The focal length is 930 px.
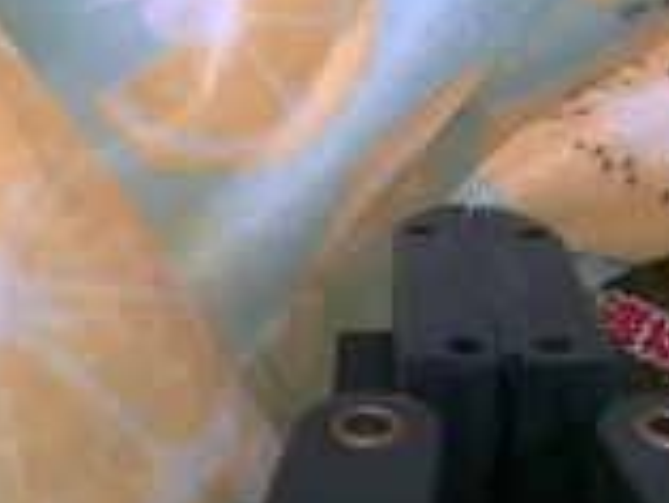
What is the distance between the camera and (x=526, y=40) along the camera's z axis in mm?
124

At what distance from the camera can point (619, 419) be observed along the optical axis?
0.07 m

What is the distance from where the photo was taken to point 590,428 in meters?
0.08

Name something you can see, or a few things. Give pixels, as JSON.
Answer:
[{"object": "fruit-print bag", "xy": [40, 91]}]

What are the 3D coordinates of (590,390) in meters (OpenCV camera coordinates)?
(0.022, 0.012, 0.079)

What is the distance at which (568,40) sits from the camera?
124 millimetres

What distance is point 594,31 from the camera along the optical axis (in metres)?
0.12

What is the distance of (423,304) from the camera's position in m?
0.09

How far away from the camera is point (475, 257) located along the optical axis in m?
0.10

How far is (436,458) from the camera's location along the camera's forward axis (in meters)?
0.07
